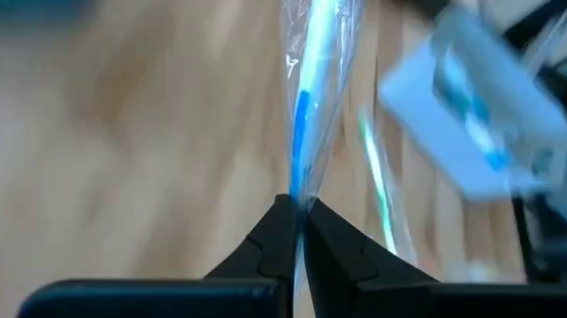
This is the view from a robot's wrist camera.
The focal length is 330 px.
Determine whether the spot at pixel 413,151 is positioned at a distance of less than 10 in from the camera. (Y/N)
N

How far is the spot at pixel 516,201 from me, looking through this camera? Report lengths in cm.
43.5

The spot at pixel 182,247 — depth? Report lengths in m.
0.222

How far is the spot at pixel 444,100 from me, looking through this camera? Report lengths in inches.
13.4

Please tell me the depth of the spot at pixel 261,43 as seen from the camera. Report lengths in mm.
335

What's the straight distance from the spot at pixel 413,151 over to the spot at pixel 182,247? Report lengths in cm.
27.4

